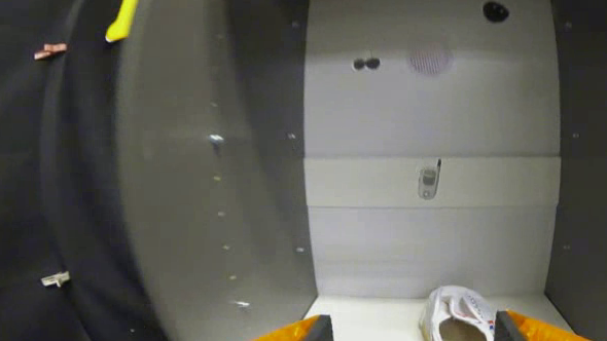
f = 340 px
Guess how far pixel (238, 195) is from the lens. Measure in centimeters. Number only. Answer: 29.4
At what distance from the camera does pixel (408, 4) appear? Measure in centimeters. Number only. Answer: 37.2
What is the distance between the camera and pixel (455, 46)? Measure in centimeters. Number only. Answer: 36.0
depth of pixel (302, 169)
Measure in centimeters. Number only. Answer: 44.1
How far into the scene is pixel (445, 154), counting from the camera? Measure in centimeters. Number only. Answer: 38.1
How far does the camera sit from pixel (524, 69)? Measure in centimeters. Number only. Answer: 33.1
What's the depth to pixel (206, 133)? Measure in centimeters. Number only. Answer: 25.2
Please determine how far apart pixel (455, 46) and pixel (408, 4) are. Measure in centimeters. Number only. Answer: 9.1
